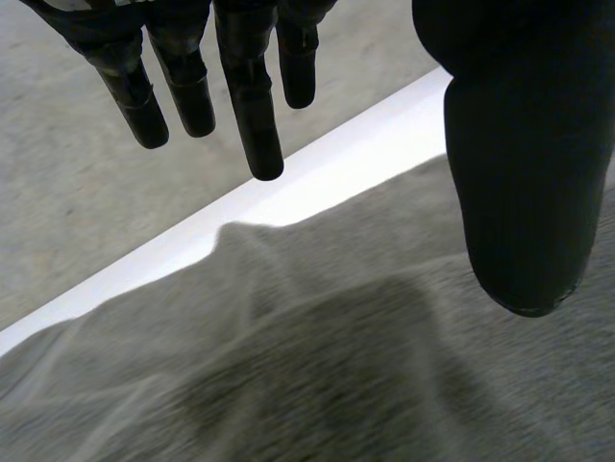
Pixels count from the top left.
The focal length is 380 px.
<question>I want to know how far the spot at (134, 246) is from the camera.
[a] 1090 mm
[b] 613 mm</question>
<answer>[b] 613 mm</answer>
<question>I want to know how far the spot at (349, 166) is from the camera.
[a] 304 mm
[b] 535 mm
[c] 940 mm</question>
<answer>[b] 535 mm</answer>
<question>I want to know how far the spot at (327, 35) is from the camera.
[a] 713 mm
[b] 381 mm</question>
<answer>[a] 713 mm</answer>
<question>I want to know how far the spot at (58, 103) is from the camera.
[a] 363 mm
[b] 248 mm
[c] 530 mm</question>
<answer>[c] 530 mm</answer>
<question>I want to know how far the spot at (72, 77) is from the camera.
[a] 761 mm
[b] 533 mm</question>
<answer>[b] 533 mm</answer>
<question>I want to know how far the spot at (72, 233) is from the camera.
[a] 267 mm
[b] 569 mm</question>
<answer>[b] 569 mm</answer>
